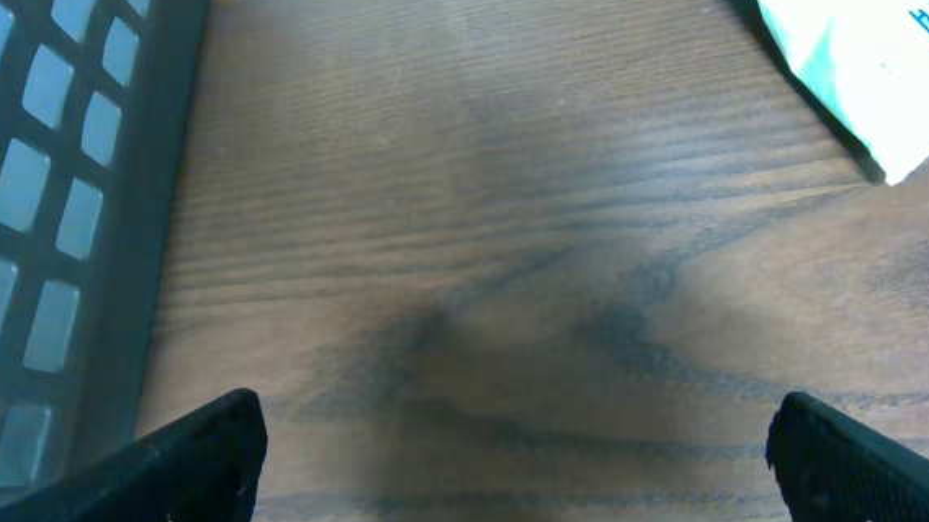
Distance from the end of the fingers to the pale green packet, please. Report lengths in centimetres. -> ~19.1 centimeters
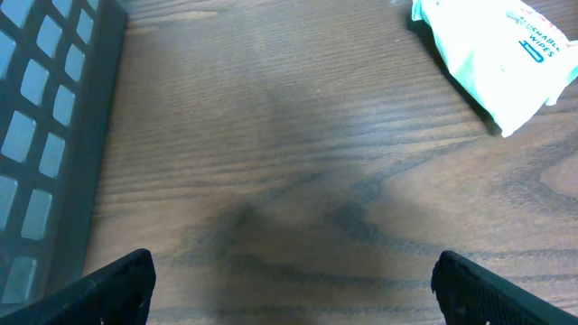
Distance from the end of the fingers to the pale green packet, please. Report lengths in centimetres. -> ~19.2 centimeters
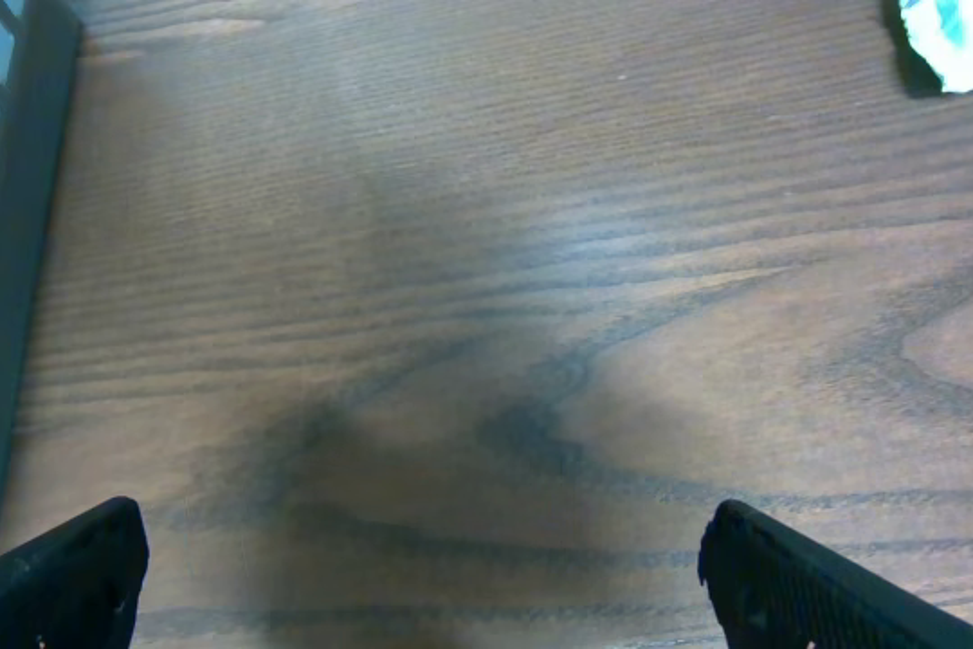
Distance from the end of the fingers to the pale green packet, please. Report lengths in centimetres. -> ~27.4 centimeters
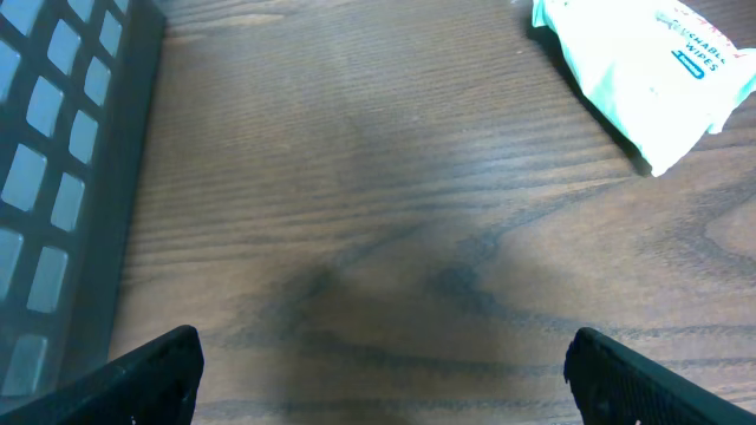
Distance from the end of the fingers to the pale green packet, please. Report lengths in centimetres. -> ~19.1 centimeters
